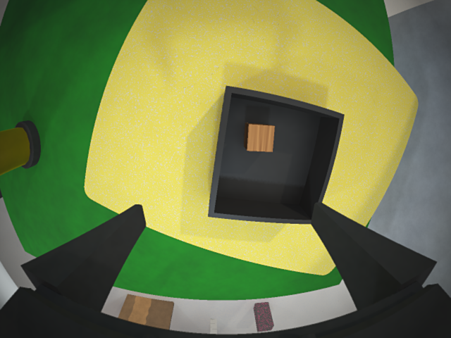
I need to move sideways to line up with the block near [258, 137], and the move is 3.3 centimeters right.
Lining the jaws up with the spot at [274, 244] requires a translation of 7.7 centimeters right and 14.0 centimeters down.
To be level with the tray near [279, 172], the gripper must still advance 13.6 centimeters.
If you compare the spot at [258, 74] and the spot at [309, 25], the one nearest the gripper jaws is the spot at [258, 74].
The forward distance from the fingertips along the approach axis to the block near [258, 137] is 10.5 centimeters.
The distance between the lens and the spot at [274, 244] is 28.2 centimeters.
